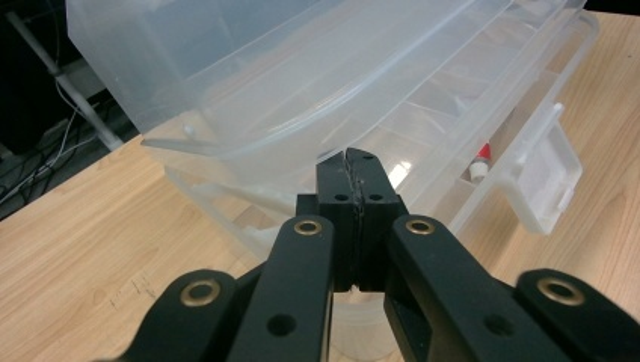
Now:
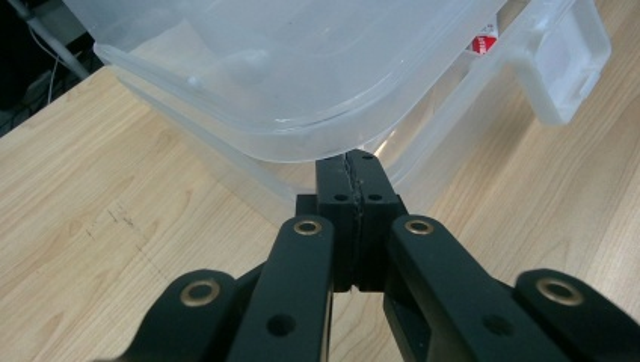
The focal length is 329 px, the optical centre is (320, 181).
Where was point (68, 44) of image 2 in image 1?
[89, 98]
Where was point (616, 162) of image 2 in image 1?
[596, 261]
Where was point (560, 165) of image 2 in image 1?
[547, 261]
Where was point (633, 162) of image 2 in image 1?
[610, 262]
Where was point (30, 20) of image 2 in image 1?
[59, 76]
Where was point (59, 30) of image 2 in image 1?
[82, 85]
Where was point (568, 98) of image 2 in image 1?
[548, 211]
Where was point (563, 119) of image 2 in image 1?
[545, 230]
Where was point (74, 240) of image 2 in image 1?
[98, 309]
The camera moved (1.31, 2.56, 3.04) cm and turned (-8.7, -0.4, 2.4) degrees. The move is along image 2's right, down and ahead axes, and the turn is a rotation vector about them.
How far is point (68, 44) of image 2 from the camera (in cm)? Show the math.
Same point in image 1: (89, 98)
Lens distortion: small
Without the rotation = (89, 98) rotated by (8.7, 0.4, -2.4) degrees = (77, 53)
Shift in x = 77 − 68 = 9 px, too small to triangulate
Estimated depth ≈ 132.6 cm
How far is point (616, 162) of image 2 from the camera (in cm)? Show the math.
Same point in image 1: (596, 261)
Lens distortion: small
Without the rotation = (596, 261) rotated by (8.7, 0.4, -2.4) degrees = (596, 199)
Shift in y = 199 − 162 = 37 px
Pixels from centre = 199 − 181 = 18 px
Depth = (focal length × move down − pixels from centre × move ahead) / shift = (329 × 2.56 − 18 × 3.04) / 37 = (842.24 − 54.72) / 37 = 787.52 / 37 = 21.3 cm
